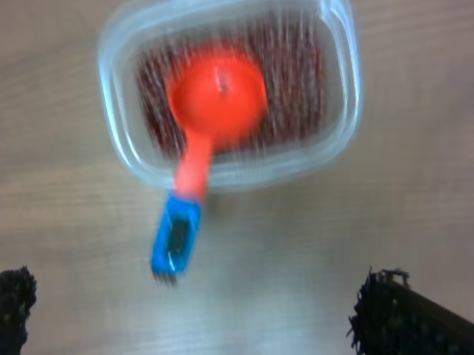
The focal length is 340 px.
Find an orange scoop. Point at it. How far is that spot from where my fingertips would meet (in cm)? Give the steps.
Where the fingertips would meet: at (198, 290), depth ≈ 9.5 cm
Orange scoop: at (216, 89), depth ≈ 22.8 cm
Forward = object depth − fingertip depth = 22.8 − 9.5 = 13.3 cm
Right of the fingertips ≈ 1.2 cm
Down from the fingertips ≈ -8.7 cm
Distance = √(forward² + right² + down²) = √(13.3² + 1.2² + (-8.7)²) = 15.9 cm
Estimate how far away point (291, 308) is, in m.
0.294
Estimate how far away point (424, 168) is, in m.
0.263
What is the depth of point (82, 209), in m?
0.314
